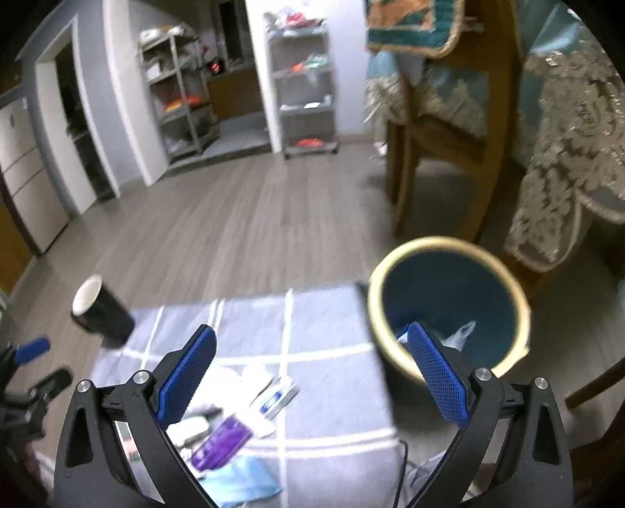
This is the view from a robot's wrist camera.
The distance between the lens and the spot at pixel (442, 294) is 432 millimeters.
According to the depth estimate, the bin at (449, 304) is 434 millimeters from the camera.
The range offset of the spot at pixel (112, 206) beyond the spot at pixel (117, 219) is 220 millimeters.
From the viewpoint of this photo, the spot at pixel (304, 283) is 690 millimeters away.
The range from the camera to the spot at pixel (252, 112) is 2818 millimeters.
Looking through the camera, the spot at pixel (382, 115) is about 692 millimeters away.
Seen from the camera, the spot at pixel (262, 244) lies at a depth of 840 millimeters.
